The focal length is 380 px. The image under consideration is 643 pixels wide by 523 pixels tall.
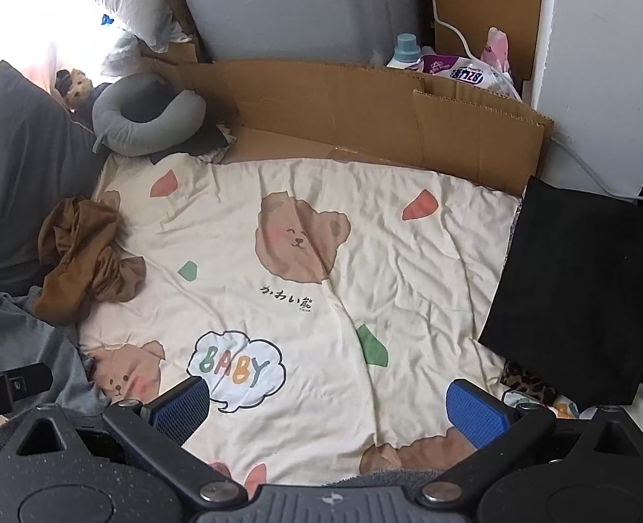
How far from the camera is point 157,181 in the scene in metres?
0.813

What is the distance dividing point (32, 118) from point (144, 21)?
0.345m

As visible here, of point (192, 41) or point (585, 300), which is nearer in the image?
point (585, 300)

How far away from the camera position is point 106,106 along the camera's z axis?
31.37 inches

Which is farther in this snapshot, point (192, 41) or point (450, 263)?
point (192, 41)

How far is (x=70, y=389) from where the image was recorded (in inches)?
23.20

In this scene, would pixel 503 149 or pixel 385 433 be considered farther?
pixel 503 149

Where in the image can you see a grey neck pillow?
(150, 115)

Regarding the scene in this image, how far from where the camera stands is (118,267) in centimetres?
72.4

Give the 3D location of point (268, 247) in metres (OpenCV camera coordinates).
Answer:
(-0.100, -0.027, 0.707)

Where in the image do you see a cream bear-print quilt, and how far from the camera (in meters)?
[318, 273], 0.653 meters

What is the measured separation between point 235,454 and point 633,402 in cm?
62.7

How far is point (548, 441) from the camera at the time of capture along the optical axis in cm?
7.0

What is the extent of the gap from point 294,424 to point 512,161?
56.3cm

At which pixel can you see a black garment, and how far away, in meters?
(578, 283), 0.453 meters

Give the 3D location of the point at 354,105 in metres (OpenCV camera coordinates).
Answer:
(0.063, -0.312, 0.712)

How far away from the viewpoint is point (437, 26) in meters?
0.687

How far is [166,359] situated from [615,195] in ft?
2.840

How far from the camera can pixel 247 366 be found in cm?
59.1

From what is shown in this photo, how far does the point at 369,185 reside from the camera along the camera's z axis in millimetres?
743
